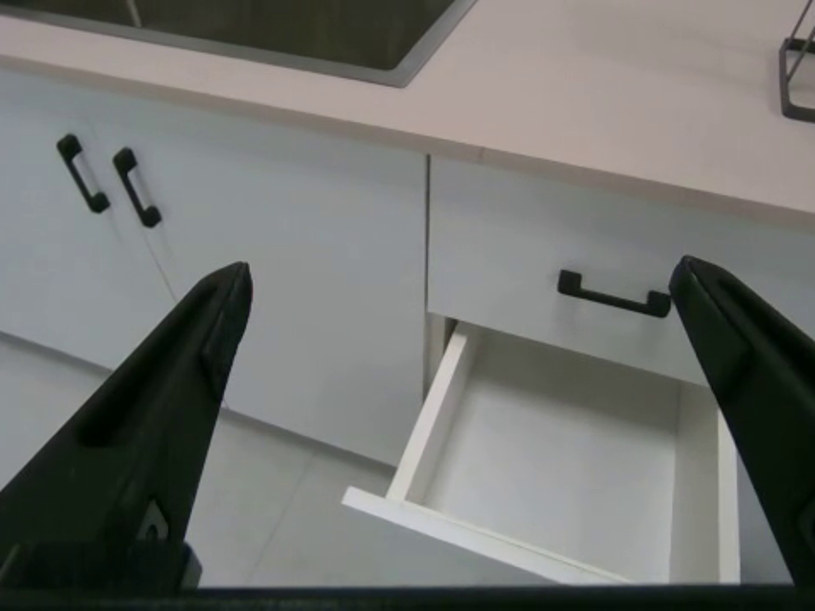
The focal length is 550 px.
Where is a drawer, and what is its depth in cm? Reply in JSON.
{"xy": [566, 476], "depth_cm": 69.3}
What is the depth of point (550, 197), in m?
0.475
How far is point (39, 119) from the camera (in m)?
0.617
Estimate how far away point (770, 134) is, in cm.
46.7
